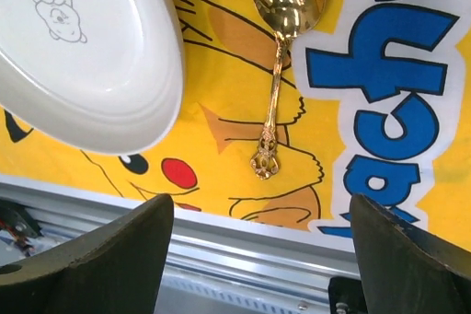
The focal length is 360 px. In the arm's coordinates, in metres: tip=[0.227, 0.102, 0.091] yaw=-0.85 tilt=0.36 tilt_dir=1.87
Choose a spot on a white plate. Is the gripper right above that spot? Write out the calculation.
White plate: at (80, 51)
Spot straight below the gripper: (306, 99)
Error right in the image ≈ -0.153 m
Error up in the image ≈ 0.004 m
Image right, in the arm's axes = (cos(yaw), sin(yaw)) = (cos(-0.85), sin(-0.85)) = (0.660, -0.751)
Image up, in the arm's axes = (-sin(yaw), cos(yaw)) = (0.751, 0.660)
Move = error right × image right + error up × image up = -0.153 × (0.660, -0.751) + 0.004 × (0.751, 0.660) = (-0.098, 0.118) m
Goal = tip + move = (0.227, 0.102) + (-0.098, 0.118) = (0.129, 0.220) m
Length of the move = √((-0.098)² + 0.118²) = 0.153 m
Lined up (within 0.02 m)? 0.153 ≥ 0.02, so no
